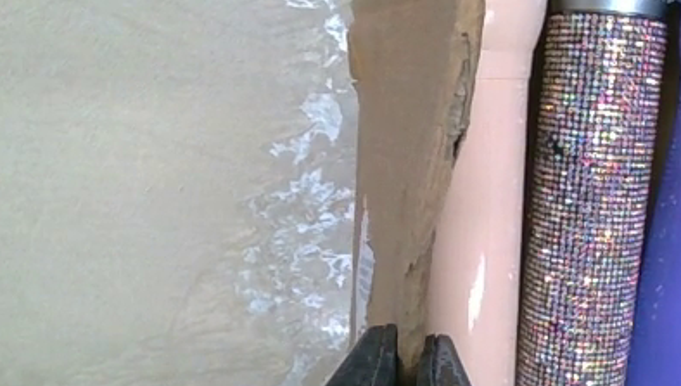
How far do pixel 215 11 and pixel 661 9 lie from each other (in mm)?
186

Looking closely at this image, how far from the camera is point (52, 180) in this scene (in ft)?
1.164

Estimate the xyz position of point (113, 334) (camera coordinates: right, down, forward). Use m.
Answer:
(-0.104, 0.066, 0.362)

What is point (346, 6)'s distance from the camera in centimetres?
31.3

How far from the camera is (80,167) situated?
13.82 inches

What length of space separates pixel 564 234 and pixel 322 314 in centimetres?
14.8

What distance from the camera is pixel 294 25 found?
1.049 ft

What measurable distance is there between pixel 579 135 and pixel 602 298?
51mm

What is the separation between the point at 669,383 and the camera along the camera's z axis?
0.233 metres

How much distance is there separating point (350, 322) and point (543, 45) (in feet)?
0.534

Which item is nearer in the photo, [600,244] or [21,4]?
[600,244]

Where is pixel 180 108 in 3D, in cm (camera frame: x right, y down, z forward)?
(-6.7, -3.6, 33.6)

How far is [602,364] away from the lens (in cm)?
22.4

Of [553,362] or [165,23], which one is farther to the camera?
[165,23]

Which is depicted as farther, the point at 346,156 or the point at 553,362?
the point at 346,156

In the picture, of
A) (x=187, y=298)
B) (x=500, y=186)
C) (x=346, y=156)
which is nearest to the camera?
(x=500, y=186)

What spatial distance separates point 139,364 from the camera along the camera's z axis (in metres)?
0.362

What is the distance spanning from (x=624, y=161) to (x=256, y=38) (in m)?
0.171

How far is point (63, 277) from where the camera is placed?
14.26 inches

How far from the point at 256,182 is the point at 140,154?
5.3 centimetres

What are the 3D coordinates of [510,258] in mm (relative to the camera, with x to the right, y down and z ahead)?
(51, 19, 216)

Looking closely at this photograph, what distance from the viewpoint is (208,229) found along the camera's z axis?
0.343 metres

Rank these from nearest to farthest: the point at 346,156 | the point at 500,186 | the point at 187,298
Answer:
the point at 500,186 < the point at 346,156 < the point at 187,298
